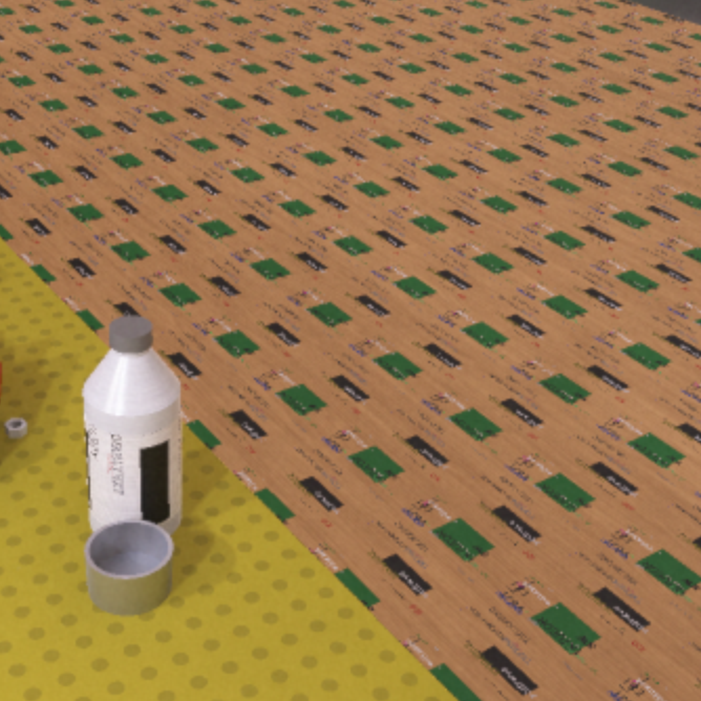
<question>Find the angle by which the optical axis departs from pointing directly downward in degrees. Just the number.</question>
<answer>58</answer>
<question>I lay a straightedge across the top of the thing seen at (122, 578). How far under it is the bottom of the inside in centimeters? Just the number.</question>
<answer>2.7</answer>
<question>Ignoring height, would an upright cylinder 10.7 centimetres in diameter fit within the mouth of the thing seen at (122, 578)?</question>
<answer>No</answer>
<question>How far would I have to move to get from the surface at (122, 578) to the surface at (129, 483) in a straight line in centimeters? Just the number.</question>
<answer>7.4</answer>
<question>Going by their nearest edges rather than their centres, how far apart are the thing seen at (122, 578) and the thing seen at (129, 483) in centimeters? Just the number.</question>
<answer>1.0</answer>
